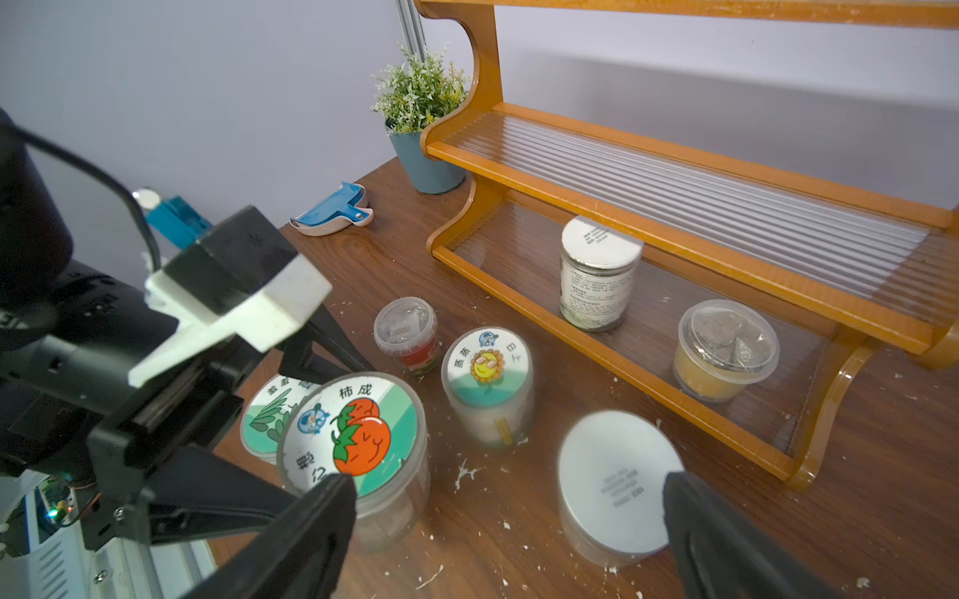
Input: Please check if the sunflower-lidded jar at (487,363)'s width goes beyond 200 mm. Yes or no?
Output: no
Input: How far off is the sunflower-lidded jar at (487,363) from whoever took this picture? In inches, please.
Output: 12.3 in
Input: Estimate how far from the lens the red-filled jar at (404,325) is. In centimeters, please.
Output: 38.8 cm
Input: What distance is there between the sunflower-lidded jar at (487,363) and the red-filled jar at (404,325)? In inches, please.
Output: 5.0 in
